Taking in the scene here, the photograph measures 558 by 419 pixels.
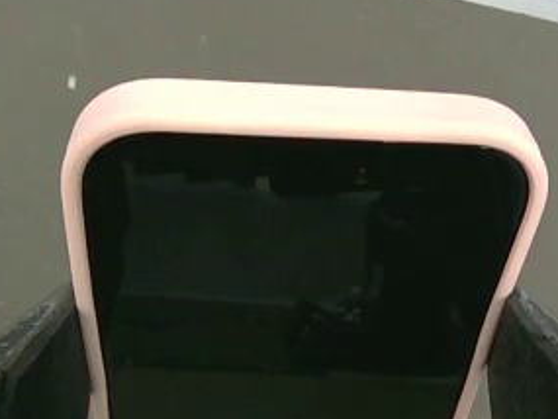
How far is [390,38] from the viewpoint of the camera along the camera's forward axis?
0.460 m

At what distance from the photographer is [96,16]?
42.7 centimetres

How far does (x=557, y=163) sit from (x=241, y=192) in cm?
36.7

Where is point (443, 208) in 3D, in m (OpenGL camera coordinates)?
(0.026, 0.000, -0.121)

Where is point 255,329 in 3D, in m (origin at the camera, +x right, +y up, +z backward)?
(-0.004, -0.021, -0.137)

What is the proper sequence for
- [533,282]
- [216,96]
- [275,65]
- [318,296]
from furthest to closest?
[275,65] → [533,282] → [318,296] → [216,96]

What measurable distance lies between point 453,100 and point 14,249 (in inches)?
11.26

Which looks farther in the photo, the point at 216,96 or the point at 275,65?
the point at 275,65

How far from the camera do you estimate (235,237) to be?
124 mm

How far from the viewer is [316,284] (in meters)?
0.131

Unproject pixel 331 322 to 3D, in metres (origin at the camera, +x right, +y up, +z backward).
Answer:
(0.010, -0.020, -0.137)

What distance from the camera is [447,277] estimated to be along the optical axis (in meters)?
0.130

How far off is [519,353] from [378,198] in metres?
0.034

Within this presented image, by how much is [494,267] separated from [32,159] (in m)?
0.301

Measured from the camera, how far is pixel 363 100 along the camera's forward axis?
0.116m

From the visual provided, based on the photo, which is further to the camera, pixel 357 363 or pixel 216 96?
pixel 357 363

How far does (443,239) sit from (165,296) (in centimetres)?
4.8

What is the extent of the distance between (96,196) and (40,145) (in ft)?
0.941

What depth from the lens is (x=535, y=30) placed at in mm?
487

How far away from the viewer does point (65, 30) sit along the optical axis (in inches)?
16.50

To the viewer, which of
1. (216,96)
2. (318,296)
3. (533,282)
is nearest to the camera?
(216,96)

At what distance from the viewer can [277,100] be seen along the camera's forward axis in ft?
0.372

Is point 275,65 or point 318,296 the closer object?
point 318,296
